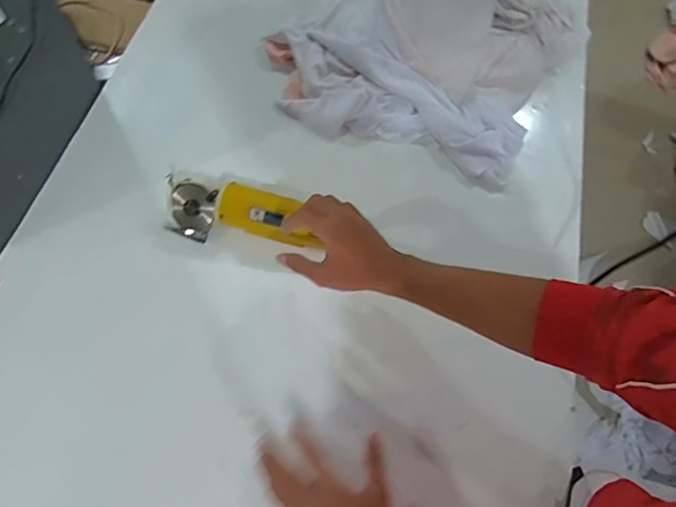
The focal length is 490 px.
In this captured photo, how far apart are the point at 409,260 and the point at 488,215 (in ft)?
0.820

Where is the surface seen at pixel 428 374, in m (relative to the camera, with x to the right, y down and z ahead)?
(0.113, 0.152, 0.620)

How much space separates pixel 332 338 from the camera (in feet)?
2.118

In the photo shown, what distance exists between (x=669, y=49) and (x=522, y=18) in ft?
4.900

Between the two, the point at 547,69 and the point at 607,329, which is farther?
the point at 547,69

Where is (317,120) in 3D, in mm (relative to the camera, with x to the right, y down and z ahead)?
(-33, -213, 774)

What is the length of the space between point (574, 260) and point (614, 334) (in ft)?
0.988

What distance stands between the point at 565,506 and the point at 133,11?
1.141m

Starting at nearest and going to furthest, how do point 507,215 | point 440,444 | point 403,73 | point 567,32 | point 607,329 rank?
point 607,329 < point 440,444 < point 507,215 < point 403,73 < point 567,32

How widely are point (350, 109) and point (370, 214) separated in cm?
18.2

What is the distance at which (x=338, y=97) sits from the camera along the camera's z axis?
2.544 ft

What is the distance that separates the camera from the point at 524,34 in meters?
0.841

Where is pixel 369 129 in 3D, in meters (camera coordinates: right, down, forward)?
(0.049, -0.201, 0.789)

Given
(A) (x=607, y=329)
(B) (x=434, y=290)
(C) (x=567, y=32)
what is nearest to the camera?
(A) (x=607, y=329)

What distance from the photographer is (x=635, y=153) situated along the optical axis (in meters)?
1.764

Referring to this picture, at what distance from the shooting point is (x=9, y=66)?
60.2 centimetres

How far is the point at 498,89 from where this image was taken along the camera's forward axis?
0.803 meters

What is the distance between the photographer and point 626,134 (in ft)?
5.855

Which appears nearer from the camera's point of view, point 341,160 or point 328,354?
point 328,354

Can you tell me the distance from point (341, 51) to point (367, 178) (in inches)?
10.15

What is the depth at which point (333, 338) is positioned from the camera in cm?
64.6

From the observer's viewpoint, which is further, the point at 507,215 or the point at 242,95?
the point at 242,95

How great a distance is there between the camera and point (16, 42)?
1.968ft
